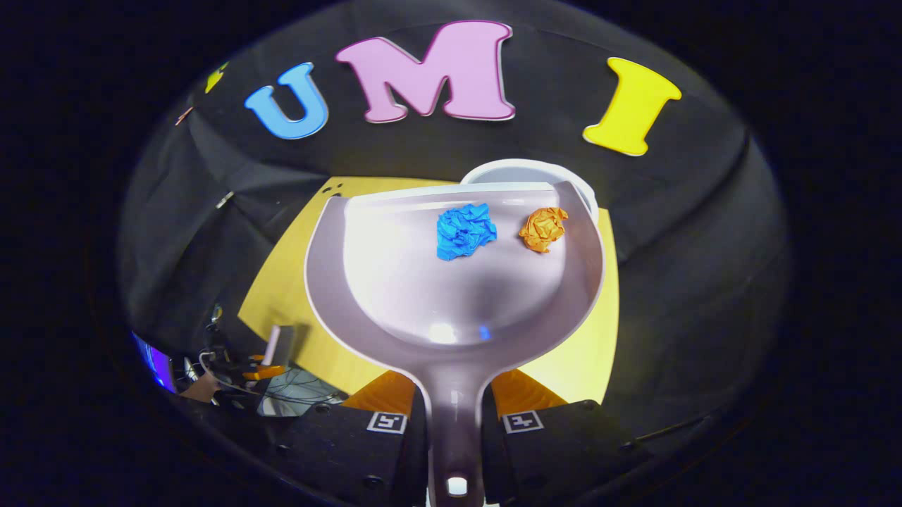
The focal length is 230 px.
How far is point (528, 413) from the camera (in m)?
0.06
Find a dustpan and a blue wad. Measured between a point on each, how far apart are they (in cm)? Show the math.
Dustpan: at (451, 282), depth ≈ 16.2 cm
Blue wad: at (465, 231), depth ≈ 16.7 cm
Gap in the image plane ≈ 4.4 cm
Depth gap = 16.7 − 16.2 = 0.5 cm
Straight-line distance = √(gap in the image plane² + depth gap²) = √(4.4² + 0.5²) = 4.4 cm
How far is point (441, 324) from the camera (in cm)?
15.0
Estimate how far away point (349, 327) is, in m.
0.13
